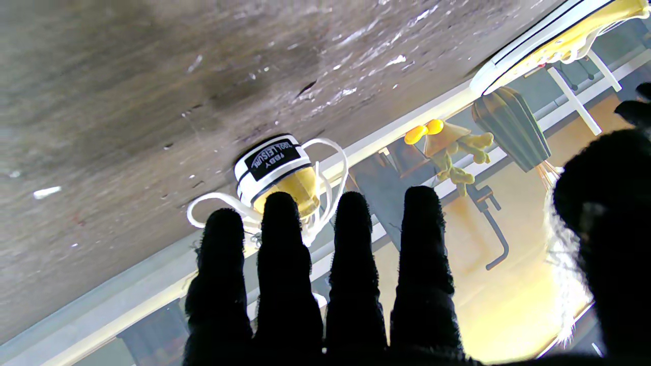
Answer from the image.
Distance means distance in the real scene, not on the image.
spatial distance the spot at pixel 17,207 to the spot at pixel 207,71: 10 cm
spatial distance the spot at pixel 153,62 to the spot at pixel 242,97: 5 cm
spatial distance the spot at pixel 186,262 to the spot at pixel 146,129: 41 cm
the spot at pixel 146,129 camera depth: 12 cm
